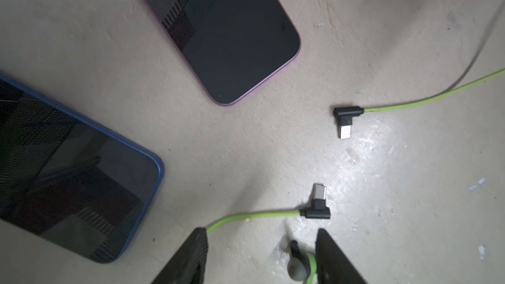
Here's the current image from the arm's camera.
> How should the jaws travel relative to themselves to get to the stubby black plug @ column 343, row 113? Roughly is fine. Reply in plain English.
To touch the stubby black plug @ column 343, row 113, the robot must shift its gripper 0.05 m to the right, 0.04 m up and 0.06 m forward.
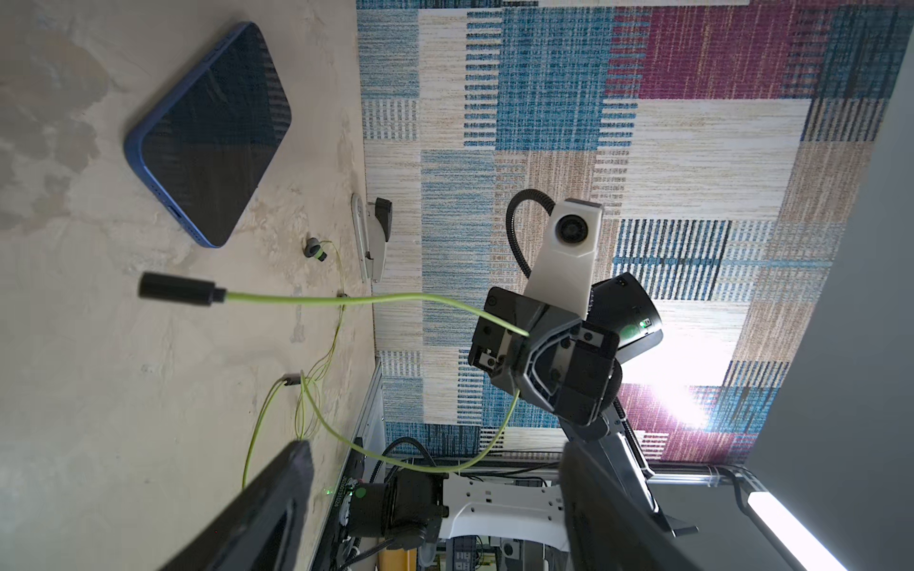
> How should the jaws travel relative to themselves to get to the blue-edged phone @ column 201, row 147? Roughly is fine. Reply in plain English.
To touch the blue-edged phone @ column 201, row 147, the robot must shift its gripper 0.14 m to the left, 0.07 m up and 0.13 m forward.
